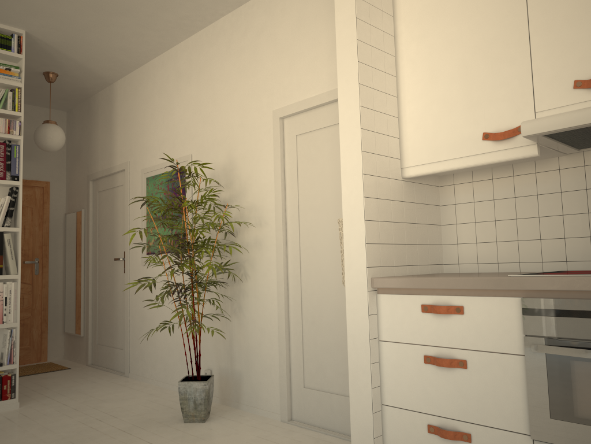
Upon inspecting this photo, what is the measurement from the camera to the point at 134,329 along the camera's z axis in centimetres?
471

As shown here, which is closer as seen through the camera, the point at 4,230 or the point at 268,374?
the point at 268,374

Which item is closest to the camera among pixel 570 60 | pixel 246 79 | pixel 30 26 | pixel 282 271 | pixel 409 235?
pixel 570 60

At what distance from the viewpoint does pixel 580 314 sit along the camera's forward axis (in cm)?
155

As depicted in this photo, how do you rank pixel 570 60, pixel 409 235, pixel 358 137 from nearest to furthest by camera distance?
pixel 570 60, pixel 358 137, pixel 409 235

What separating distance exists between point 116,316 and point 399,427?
12.3 feet

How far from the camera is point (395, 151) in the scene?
230 centimetres

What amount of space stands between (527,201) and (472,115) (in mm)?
478

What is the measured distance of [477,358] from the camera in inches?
70.6

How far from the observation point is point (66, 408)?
147 inches

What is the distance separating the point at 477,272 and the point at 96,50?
372 cm

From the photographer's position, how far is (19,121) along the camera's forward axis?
13.1 feet

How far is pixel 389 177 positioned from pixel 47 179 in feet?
16.1

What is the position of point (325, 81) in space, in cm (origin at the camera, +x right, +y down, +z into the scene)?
(19, -84, 313)

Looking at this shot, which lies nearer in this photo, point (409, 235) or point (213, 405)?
point (409, 235)

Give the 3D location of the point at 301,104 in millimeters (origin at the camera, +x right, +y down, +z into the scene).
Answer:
(39, -720, 3259)

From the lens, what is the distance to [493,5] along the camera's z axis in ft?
6.69

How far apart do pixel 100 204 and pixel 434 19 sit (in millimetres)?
4247

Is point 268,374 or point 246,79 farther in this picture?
point 246,79

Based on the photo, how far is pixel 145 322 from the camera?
15.0ft

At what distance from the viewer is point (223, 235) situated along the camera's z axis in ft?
12.5

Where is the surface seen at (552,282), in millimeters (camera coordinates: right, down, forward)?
(802, 200, 1597)

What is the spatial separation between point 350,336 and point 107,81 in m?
4.17
